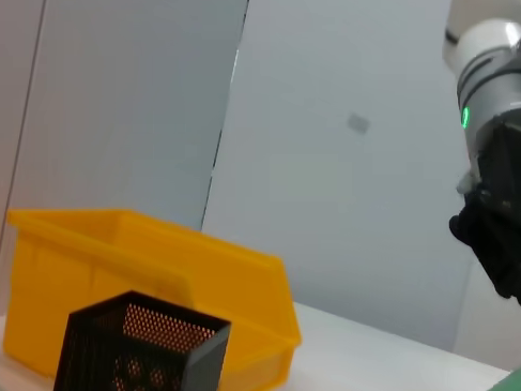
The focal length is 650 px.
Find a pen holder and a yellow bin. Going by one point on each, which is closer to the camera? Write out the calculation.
Pen holder: at (132, 365), depth ≈ 34.3 cm
Yellow bin: at (164, 273), depth ≈ 45.0 cm
Comparison: 34.3 < 45.0
Answer: pen holder
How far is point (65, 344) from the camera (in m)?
0.352
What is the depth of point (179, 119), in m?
0.858
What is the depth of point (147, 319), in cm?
41.5
